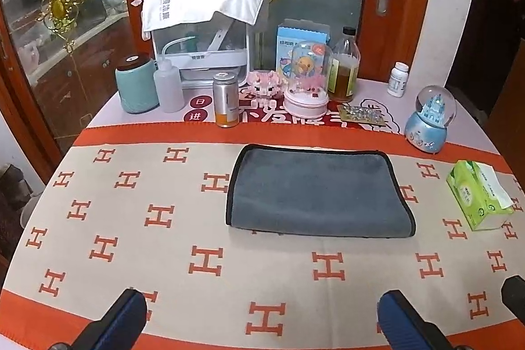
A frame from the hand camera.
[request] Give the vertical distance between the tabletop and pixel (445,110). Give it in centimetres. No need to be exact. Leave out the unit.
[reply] 11
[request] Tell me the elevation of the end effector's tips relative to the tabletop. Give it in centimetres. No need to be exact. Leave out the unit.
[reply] 22
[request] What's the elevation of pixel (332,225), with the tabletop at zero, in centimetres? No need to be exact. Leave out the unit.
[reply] 2
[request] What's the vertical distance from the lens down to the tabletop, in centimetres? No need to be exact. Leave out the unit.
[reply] 35
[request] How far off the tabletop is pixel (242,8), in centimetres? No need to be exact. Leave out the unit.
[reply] 23
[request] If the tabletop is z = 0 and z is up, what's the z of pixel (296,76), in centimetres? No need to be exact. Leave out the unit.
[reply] 8
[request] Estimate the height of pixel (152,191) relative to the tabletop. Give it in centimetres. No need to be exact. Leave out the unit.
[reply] 0
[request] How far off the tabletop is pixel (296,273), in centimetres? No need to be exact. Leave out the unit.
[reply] 0
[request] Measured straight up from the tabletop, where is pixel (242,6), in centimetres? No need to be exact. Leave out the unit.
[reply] 23
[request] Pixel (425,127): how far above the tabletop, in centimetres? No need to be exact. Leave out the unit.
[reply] 6
